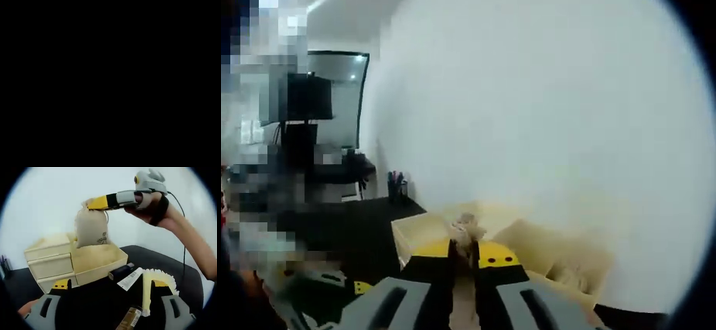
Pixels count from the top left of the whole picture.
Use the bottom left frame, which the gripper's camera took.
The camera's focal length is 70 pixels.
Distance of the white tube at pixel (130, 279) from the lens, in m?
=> ~0.23 metres.
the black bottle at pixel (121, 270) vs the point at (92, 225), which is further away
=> The black bottle at pixel (121, 270).
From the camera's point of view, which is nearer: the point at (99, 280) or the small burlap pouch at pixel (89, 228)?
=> The small burlap pouch at pixel (89, 228).
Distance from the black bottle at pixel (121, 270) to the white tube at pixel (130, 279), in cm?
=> ~5 centimetres.
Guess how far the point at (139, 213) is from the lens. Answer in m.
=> ~0.15 metres.
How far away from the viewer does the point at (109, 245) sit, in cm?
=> ~36 centimetres.
